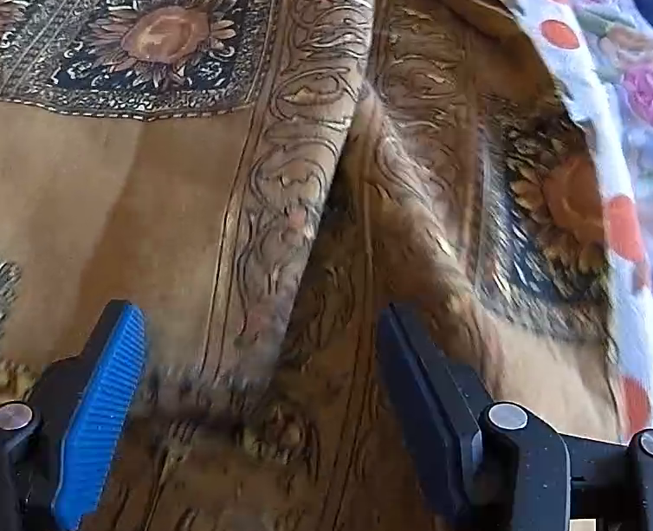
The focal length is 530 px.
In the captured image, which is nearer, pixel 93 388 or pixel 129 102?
pixel 93 388

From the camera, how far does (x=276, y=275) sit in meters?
0.133

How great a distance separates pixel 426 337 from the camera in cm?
10.2

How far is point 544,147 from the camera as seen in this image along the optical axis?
16.5 centimetres

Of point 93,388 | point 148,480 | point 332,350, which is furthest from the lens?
point 332,350

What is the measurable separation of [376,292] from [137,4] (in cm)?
15.4

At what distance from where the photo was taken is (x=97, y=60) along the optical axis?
182 mm

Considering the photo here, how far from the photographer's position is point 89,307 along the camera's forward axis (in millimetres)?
137

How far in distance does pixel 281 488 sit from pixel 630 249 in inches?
4.85

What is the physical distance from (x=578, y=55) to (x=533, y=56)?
26mm

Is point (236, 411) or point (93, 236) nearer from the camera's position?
point (236, 411)

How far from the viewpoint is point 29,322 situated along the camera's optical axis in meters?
0.135

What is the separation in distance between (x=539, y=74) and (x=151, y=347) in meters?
0.156

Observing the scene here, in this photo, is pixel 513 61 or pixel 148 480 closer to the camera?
pixel 148 480

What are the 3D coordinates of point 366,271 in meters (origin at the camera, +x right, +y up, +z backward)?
(0.011, -0.002, -0.144)

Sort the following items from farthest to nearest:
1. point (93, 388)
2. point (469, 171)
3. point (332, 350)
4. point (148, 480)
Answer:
point (469, 171), point (332, 350), point (148, 480), point (93, 388)

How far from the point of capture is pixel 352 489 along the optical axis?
0.123 metres

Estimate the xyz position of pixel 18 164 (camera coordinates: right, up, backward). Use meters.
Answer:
(-0.104, 0.032, -0.160)

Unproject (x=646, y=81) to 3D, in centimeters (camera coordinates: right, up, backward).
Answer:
(40.5, 20.6, -55.8)

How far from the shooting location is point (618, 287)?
146 mm

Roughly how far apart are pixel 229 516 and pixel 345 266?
0.237 feet

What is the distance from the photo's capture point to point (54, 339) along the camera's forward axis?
0.133 meters

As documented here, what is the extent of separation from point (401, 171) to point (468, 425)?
86mm
